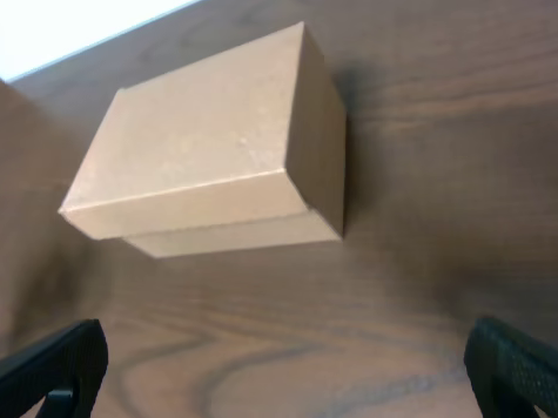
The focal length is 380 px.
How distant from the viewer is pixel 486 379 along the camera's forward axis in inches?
3.36

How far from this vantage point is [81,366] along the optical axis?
86mm

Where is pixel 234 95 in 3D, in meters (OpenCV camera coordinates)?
(-0.030, -0.077, 0.260)

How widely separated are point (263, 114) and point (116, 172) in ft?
0.398

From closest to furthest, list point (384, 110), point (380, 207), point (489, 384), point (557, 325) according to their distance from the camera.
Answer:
1. point (489, 384)
2. point (557, 325)
3. point (380, 207)
4. point (384, 110)

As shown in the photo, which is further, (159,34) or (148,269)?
(159,34)

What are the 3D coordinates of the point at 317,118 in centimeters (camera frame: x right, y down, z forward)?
(2.8, -6.4, 26.9)

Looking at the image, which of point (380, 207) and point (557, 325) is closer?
point (557, 325)

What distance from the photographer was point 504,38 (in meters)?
0.306

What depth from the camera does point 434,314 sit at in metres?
0.234

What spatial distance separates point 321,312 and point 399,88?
205 millimetres

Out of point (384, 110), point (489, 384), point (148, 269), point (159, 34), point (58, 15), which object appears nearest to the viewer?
point (489, 384)

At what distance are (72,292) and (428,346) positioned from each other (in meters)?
0.357

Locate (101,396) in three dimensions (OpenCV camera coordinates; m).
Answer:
(-0.150, 0.159, 0.323)

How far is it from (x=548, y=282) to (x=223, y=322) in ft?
0.724

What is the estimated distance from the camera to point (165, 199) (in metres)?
0.247

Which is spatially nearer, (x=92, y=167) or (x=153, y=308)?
(x=92, y=167)

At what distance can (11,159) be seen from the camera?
65.3 centimetres

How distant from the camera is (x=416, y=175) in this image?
28.5cm

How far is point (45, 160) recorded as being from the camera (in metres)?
0.587

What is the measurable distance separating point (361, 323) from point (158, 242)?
0.182 metres

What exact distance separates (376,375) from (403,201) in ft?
0.399

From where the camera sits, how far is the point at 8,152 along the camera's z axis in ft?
2.207
